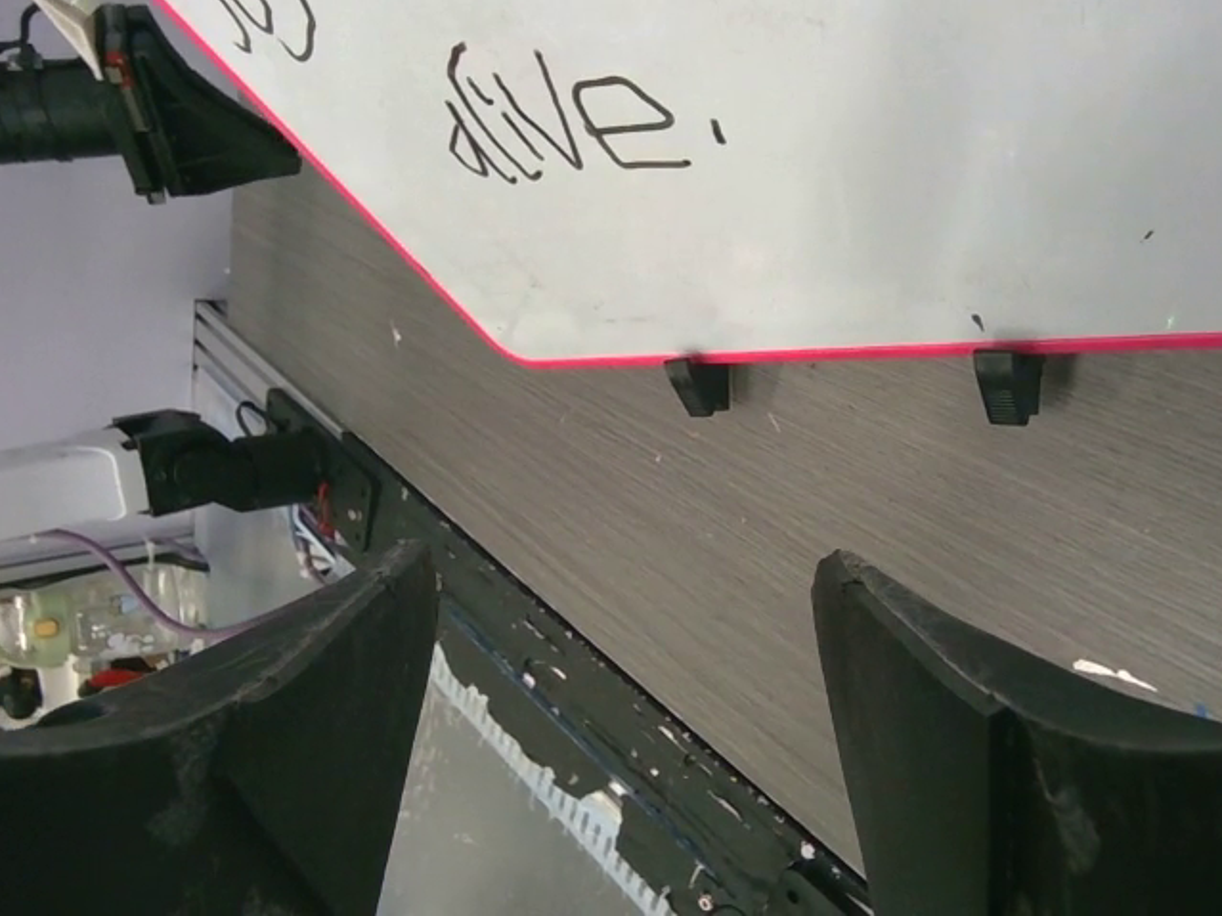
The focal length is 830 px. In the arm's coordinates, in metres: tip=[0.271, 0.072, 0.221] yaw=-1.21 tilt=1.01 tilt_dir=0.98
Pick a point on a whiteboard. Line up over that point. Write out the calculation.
Whiteboard: at (742, 178)
Spot straight below the gripper: (1024, 469)
Error right in the image ≈ -0.062 m
Error up in the image ≈ 0.097 m
Image right, in the arm's axes = (cos(yaw), sin(yaw)) = (cos(-1.21), sin(-1.21)) = (0.353, -0.936)
Image up, in the arm's axes = (-sin(yaw), cos(yaw)) = (0.936, 0.353)
Move = error right × image right + error up × image up = -0.062 × (0.353, -0.936) + 0.097 × (0.936, 0.353) = (0.069, 0.092) m
New position = tip + move = (0.271, 0.072) + (0.069, 0.092) = (0.340, 0.164) m
Length of the move = √(0.069² + 0.092²) = 0.115 m
Lined up before the move (within 0.02 m)? 0.115 ≥ 0.02, so no
